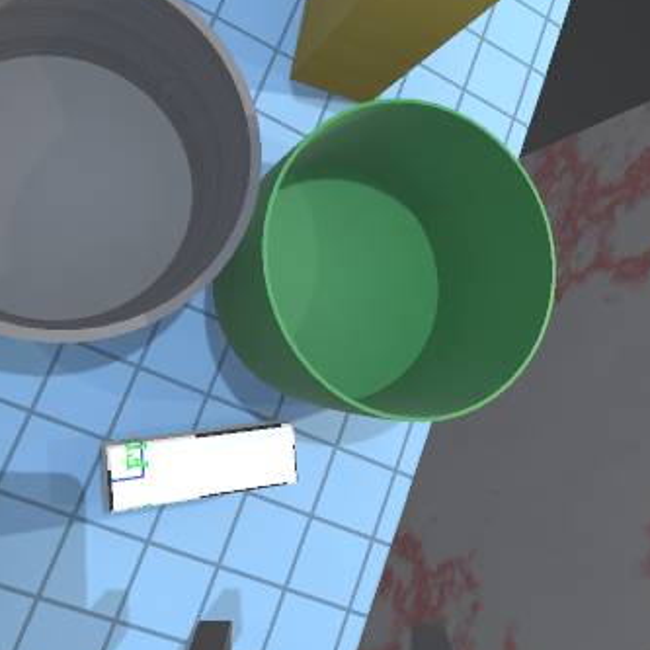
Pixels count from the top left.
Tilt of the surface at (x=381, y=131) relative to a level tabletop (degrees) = 89
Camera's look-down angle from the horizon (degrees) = 69
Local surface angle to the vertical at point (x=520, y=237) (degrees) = 1
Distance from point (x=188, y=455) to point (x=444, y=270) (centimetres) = 10.4
